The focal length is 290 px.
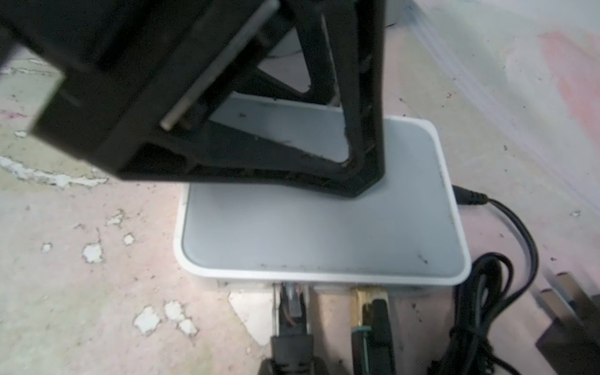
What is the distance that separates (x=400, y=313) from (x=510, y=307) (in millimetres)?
53

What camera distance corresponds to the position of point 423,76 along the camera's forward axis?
18.9 cm

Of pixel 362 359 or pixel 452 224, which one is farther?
pixel 452 224

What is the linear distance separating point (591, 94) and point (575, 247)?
132mm

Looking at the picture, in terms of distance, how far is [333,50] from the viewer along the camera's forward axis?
0.213ft

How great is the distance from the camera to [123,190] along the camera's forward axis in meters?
0.115

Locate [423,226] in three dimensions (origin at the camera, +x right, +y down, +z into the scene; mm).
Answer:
(46, 14, 111)

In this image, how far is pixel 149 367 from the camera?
90mm

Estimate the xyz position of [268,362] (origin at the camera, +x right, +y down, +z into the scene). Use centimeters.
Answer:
(-1.0, 5.0, 8.7)

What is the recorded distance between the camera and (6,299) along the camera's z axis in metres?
0.090

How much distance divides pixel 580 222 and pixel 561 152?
45 mm

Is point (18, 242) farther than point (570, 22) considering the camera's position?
No

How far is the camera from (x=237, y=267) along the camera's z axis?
0.292ft

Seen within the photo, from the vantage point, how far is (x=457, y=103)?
18.5 centimetres

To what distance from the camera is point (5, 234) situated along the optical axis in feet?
0.325

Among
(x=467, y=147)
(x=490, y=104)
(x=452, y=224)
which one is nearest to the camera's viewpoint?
(x=452, y=224)

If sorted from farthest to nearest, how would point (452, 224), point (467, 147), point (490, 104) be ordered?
1. point (490, 104)
2. point (467, 147)
3. point (452, 224)

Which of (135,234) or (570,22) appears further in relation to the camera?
(570,22)

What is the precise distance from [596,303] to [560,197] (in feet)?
0.213

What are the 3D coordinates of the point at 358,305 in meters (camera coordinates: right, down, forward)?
(0.020, 0.038, 0.098)

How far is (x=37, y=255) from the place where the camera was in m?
0.098

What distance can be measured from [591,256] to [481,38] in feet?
0.496

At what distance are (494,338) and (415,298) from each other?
0.036 metres
